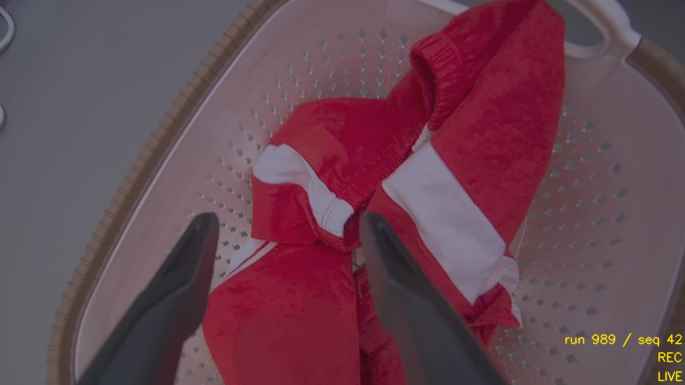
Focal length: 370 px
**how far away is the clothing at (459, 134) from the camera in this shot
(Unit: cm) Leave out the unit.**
19.3

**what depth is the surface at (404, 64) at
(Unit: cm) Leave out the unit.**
24.3

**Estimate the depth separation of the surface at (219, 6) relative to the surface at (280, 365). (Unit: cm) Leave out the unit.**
16.5

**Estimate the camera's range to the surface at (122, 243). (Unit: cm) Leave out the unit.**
17.9

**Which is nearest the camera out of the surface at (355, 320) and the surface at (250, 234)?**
surface at (355, 320)

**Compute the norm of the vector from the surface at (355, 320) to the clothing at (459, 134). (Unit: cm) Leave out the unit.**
11.8

